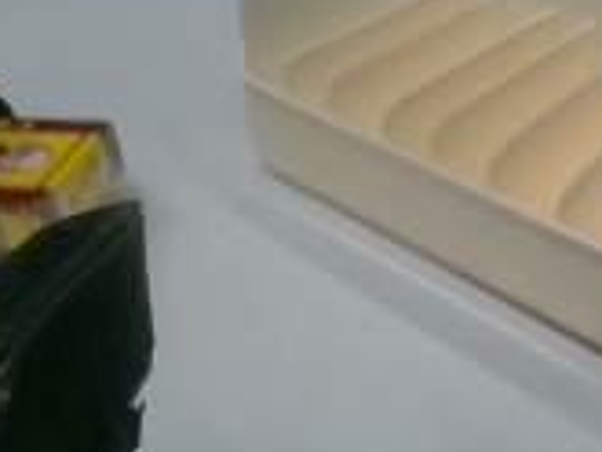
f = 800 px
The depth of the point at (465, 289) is 30.4 cm.
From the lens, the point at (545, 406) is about 25.9 cm away.
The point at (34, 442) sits 7.0 cm from the camera.
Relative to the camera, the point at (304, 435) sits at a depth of 25.5 cm.
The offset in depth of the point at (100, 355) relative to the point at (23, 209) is -20.0 cm.
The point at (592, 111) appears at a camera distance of 30.9 cm.
